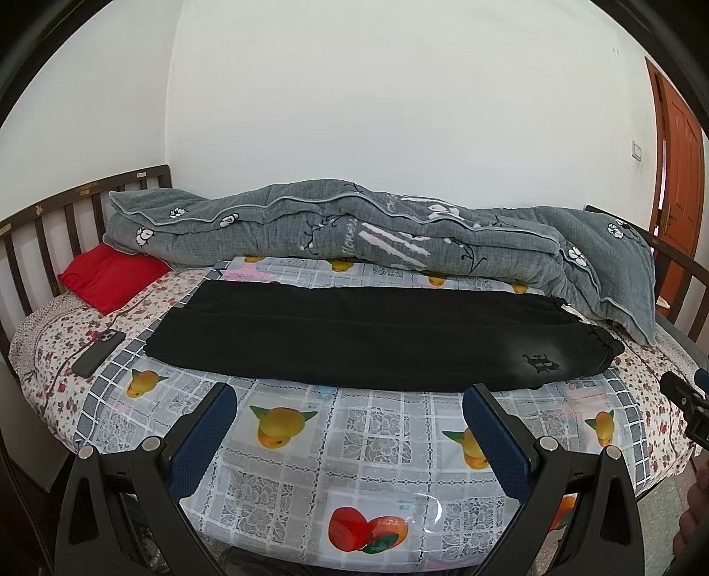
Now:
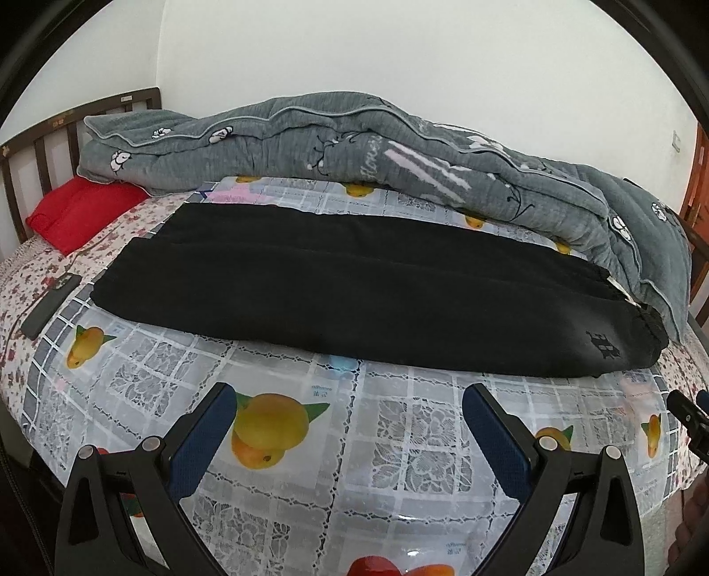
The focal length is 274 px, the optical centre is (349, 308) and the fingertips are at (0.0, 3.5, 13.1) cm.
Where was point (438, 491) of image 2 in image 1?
[387, 462]
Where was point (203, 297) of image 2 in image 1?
[232, 351]
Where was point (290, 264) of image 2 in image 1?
[291, 328]
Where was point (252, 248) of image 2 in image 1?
[264, 318]
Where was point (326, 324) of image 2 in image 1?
[317, 365]
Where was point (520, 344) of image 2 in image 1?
[457, 370]
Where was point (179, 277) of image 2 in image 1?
[212, 337]
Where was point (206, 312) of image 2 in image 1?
[235, 361]
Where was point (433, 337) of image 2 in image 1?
[388, 370]
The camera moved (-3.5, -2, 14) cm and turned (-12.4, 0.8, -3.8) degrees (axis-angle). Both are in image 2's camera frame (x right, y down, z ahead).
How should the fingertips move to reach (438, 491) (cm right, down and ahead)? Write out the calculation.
Match in image 1: (387, 462)
Lens distortion: too large to triangulate
Estimated depth ≈ 15.8 cm
Right of the camera ≈ 6.4 cm
Down from the camera ≈ 13.2 cm
Offset = (right, down, depth) - fingertips = (6.4, 13.2, 15.8) - (0.0, 3.5, 13.1) = (6.4, 9.7, 2.7) cm
Would the fingertips close on that exact spot? no
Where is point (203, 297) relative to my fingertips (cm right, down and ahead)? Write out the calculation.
Match in image 1: (232, 351)
Lens distortion: too large to triangulate
Estimated depth ≈ 26.2 cm
Right of the camera ≈ -15.6 cm
Down from the camera ≈ -1.2 cm
Offset = (right, down, depth) - fingertips = (-15.6, -1.2, 26.2) - (0.0, 3.5, 13.1) = (-15.6, -4.7, 13.1) cm
Would the fingertips close on that exact spot? no
